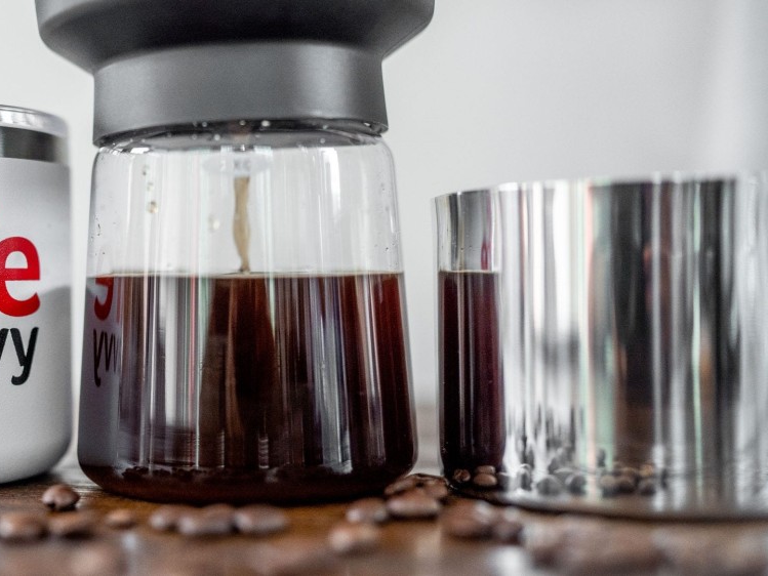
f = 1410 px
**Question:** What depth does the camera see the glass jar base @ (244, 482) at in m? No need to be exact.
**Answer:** 0.39 m

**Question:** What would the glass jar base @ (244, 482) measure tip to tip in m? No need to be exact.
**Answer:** 0.09 m

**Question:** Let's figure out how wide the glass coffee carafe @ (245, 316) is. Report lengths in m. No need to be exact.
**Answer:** 0.11 m

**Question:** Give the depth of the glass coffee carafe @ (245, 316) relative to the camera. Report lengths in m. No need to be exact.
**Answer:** 0.40 m

